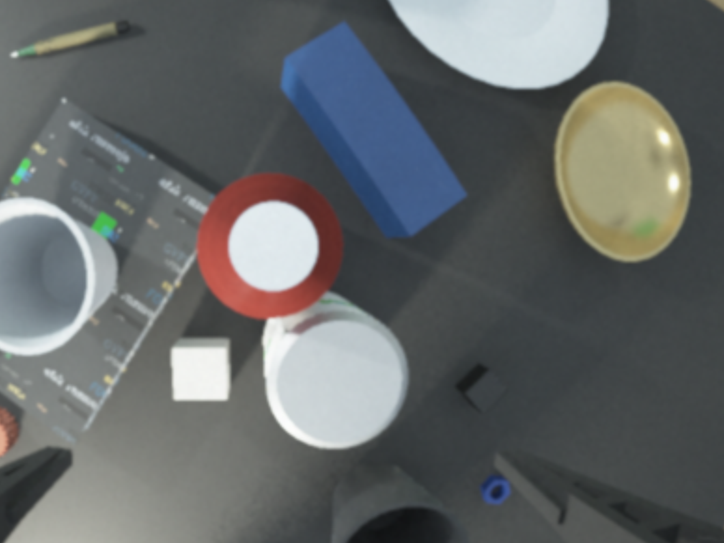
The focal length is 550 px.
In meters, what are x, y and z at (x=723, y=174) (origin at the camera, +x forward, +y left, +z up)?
(0.430, -0.336, 0.084)

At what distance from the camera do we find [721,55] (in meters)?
0.428

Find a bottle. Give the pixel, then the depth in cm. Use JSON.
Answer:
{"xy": [269, 245], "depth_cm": 18.5}

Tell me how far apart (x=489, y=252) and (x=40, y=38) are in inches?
14.13

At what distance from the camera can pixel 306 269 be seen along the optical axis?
0.187 m

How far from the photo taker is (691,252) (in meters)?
0.425

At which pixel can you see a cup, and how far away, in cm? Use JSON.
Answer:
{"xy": [32, 275], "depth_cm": 28.3}

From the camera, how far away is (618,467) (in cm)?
42.2

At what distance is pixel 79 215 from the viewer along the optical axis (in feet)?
0.988

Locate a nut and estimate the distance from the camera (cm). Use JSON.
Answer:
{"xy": [499, 493], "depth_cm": 39.6}

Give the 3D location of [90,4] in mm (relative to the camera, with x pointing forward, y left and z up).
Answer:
(326, 188, 192)

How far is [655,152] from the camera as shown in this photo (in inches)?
15.66

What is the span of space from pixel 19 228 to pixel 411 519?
31.9cm

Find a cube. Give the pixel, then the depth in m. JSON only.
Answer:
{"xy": [200, 370], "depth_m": 0.322}

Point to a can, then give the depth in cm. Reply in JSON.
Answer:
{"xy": [334, 374], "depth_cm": 24.7}

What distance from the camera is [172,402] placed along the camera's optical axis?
0.351m

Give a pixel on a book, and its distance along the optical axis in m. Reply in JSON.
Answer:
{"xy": [142, 249], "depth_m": 0.310}

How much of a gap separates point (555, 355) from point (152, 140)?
33.0cm

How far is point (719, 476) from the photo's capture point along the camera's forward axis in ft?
1.476
